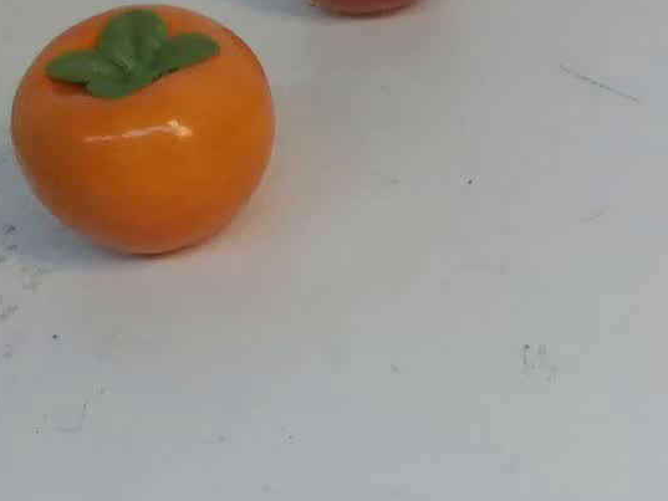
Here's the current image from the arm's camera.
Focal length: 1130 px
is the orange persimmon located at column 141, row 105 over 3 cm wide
yep
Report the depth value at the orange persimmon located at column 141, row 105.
33.7 cm
